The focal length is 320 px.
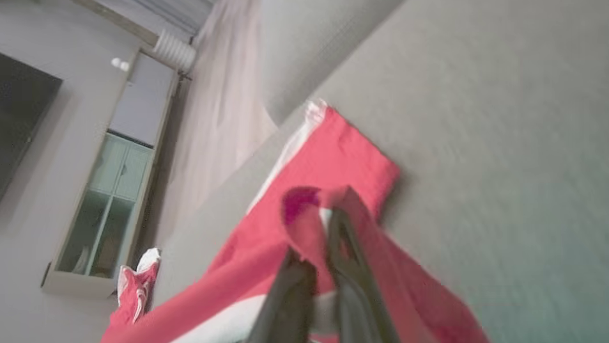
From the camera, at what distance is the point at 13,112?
219.7 cm

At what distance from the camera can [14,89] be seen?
2.263 meters

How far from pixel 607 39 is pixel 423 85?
9.7 centimetres

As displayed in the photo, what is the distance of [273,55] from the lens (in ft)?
1.812

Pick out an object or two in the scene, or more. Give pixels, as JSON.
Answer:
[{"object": "glass-door cabinet", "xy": [108, 207]}]

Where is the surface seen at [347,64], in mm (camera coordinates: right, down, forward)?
(42, -105, 316)

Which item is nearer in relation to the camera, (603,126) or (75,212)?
(603,126)

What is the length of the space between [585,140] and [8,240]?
2.644m

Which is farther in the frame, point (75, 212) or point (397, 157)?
point (75, 212)

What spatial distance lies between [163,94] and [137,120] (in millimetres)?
414

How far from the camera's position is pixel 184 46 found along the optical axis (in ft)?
10.702

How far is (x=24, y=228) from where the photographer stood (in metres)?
1.978

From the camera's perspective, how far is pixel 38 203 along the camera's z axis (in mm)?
2089

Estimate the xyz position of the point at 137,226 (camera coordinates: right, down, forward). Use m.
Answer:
(-1.125, 0.375, 2.143)

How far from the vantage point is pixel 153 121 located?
255.8 centimetres

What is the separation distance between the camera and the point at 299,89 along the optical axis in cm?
50.8

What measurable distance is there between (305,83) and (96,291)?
7.091 feet

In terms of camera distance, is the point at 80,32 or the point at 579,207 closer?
the point at 579,207
